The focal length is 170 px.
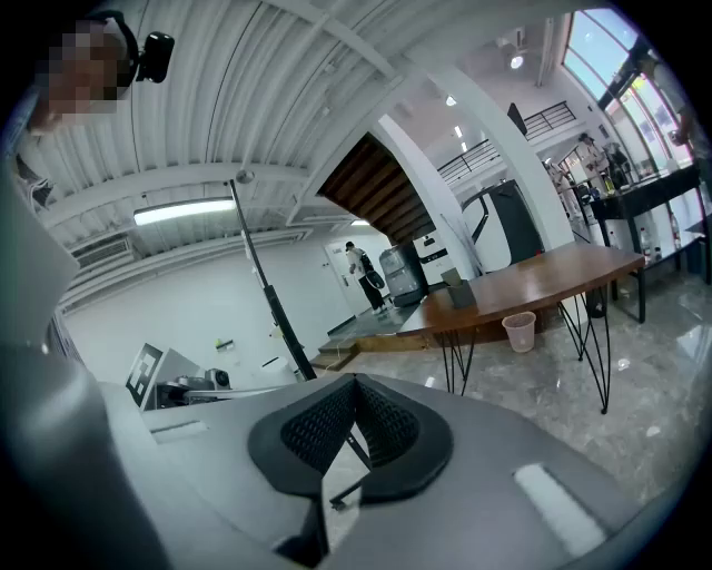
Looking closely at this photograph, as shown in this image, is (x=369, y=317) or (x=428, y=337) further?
(x=369, y=317)

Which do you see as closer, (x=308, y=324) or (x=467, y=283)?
(x=467, y=283)

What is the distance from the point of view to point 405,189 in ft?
8.64

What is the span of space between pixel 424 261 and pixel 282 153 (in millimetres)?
2445

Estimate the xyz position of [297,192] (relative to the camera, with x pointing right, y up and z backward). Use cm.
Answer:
(-96.8, 158.7, -249.2)

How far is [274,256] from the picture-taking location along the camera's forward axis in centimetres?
326.3

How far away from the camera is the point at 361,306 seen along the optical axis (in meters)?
4.26

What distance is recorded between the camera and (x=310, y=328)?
328.3cm

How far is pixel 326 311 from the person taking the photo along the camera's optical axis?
364.4 cm

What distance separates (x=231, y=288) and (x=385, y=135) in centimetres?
328.8

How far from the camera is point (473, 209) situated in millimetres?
1478

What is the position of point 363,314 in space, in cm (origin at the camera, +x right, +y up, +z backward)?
(17.1, -64.3, -403.1)

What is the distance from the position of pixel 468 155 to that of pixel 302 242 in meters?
6.88

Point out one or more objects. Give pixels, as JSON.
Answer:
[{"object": "pink waste bin", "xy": [520, 331]}]

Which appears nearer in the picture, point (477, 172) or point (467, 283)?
point (467, 283)

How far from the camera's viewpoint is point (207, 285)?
2.37 meters

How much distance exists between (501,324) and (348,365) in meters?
1.95

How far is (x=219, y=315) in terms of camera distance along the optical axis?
2.38m
